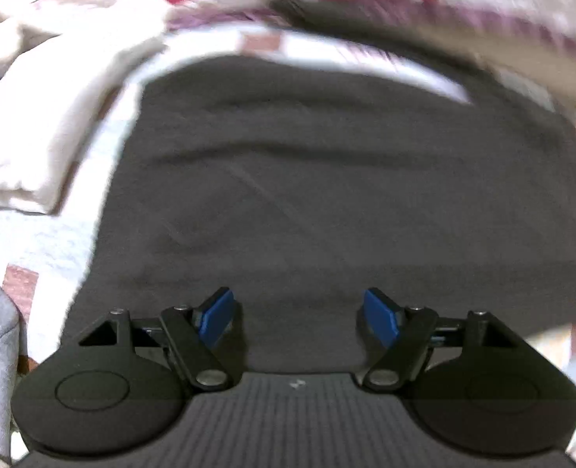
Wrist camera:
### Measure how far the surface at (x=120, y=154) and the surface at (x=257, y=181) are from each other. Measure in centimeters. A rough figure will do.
15 cm

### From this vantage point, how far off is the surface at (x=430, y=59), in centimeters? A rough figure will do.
Its depth is about 33 cm.

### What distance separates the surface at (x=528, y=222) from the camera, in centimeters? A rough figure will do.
21 cm, roughly.

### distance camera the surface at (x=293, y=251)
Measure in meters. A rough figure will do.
The depth is 0.21 m.

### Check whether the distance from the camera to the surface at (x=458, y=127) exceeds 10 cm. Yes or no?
Yes.

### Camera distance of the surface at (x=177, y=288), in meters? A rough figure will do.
I'd say 0.19 m.

